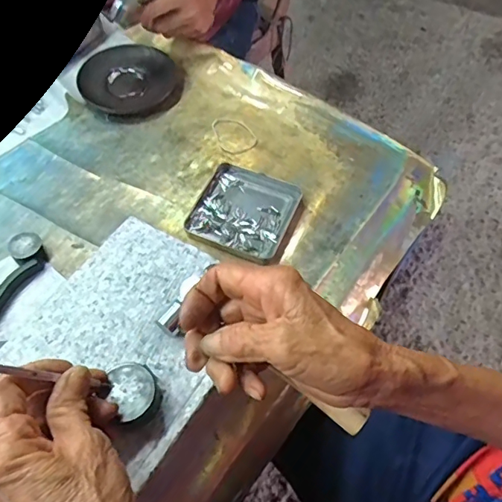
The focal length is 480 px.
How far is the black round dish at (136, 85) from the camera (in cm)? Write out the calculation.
Opposite edges: (76, 80), (184, 80)
True span ≈ 13.7 cm
Span in pixels = 184 - 76 = 108 px
Distance = focal length · true span / span in pixels = 480 · 13.7 / 108 = 60.9 cm
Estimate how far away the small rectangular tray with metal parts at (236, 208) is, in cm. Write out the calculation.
Opposite edges: (187, 217), (283, 251)
True span ≈ 10.6 cm
Span in pixels = √((283 - 187)² + (251 - 217)²) = 102 px
Distance = focal length · true span / span in pixels = 480 · 10.6 / 102 = 49.9 cm
